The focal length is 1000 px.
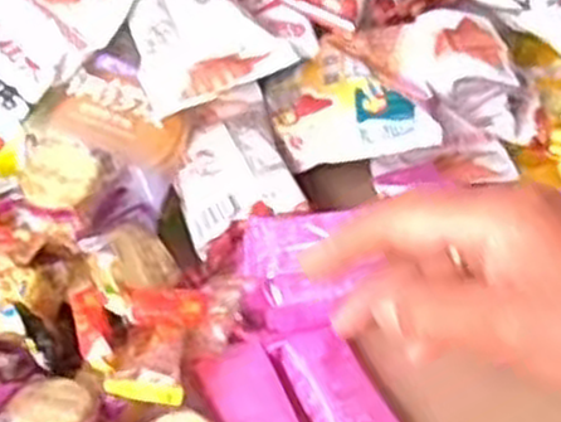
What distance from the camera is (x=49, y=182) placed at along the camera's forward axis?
0.498 metres

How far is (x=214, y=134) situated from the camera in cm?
56.3

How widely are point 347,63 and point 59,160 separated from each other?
17.8cm

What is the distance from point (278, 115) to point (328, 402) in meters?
0.185

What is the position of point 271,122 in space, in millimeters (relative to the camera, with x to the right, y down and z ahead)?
(-6, -50, 576)

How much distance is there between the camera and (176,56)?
21.45 inches

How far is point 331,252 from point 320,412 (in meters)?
0.106

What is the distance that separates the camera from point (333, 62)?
584mm

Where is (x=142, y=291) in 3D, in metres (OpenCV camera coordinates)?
(-0.066, 0.039, 0.476)

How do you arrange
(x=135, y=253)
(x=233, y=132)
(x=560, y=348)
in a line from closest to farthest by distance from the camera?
1. (x=560, y=348)
2. (x=135, y=253)
3. (x=233, y=132)

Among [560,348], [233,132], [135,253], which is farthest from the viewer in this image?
[233,132]

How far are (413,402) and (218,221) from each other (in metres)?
0.138

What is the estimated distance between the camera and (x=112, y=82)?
0.550m

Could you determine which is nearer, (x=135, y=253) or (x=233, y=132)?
(x=135, y=253)

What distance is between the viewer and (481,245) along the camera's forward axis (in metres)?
0.349

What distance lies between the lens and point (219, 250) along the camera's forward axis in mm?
534

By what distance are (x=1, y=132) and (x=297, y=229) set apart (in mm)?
178

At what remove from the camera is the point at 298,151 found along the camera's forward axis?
22.50 inches

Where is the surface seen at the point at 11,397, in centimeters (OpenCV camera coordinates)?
(-12.0, 8.3, 43.3)

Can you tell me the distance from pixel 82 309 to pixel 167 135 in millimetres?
117

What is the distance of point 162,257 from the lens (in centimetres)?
49.9
